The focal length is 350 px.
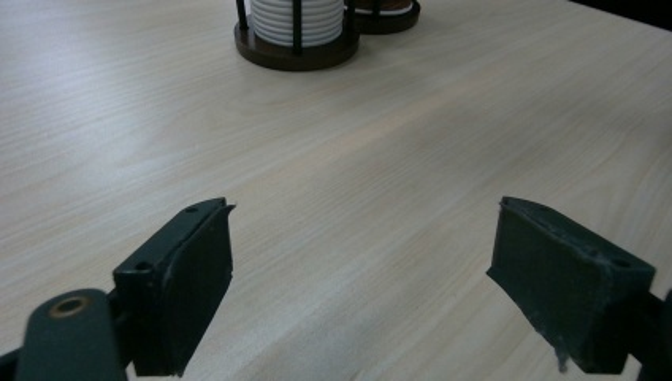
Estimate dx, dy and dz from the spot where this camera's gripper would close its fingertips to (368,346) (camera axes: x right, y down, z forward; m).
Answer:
(0.003, 0.052, 0.017)

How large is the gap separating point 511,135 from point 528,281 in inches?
6.65

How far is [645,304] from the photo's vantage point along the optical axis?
6.2 centimetres

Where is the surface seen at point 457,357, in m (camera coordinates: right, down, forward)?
(0.046, 0.063, 0.129)

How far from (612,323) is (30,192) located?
0.236 m

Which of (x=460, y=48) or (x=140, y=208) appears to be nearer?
(x=140, y=208)

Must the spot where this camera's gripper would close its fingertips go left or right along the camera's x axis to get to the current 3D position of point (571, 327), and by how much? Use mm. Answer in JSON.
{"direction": "right", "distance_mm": 39}

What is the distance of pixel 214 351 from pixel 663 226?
226mm

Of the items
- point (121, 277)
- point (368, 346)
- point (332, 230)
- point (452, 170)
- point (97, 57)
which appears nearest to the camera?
point (121, 277)

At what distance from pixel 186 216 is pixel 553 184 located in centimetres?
19.7

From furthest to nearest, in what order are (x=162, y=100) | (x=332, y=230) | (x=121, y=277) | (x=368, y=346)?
(x=162, y=100) → (x=332, y=230) → (x=368, y=346) → (x=121, y=277)

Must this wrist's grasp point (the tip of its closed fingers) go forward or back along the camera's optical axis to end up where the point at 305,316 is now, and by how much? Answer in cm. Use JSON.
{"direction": "forward", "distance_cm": 2.4}

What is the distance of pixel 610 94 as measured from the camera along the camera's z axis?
0.267m

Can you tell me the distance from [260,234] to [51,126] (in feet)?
0.525

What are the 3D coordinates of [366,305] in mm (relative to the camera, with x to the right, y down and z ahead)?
(13, 47, 142)

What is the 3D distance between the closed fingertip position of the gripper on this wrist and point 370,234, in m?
0.055

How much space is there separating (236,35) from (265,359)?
9.93 inches

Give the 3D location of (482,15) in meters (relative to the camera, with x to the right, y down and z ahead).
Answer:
(0.158, -0.190, 0.369)

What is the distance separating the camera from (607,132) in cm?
23.3

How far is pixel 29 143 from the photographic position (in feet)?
0.653

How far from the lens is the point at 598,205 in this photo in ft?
0.612

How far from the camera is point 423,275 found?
6.00 inches

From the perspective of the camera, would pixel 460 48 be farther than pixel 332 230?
Yes

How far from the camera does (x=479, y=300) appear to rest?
0.146 metres

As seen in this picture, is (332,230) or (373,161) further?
(373,161)

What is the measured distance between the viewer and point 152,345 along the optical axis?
0.065 metres

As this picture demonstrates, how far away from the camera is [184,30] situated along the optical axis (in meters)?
0.313
